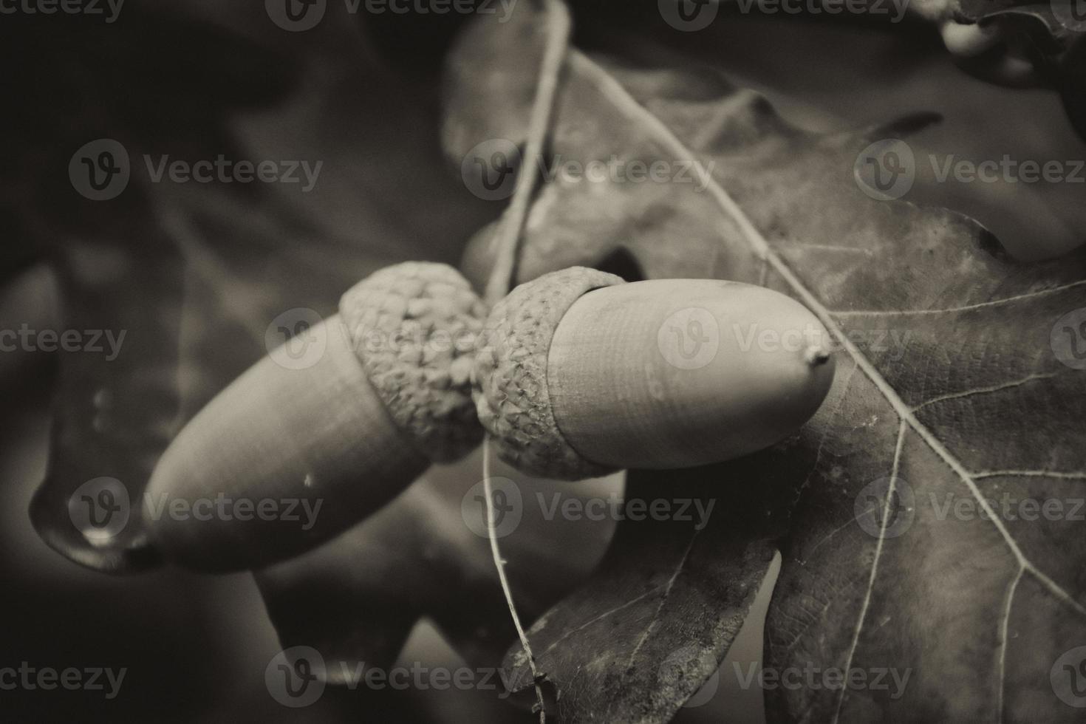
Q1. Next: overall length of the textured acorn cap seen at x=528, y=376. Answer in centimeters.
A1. 1.7cm

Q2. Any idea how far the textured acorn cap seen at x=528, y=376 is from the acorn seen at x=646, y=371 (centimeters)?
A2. 1.2cm

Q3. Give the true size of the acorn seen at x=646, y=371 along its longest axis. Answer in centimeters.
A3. 2.9cm

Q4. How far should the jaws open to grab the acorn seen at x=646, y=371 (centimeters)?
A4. 1.5cm

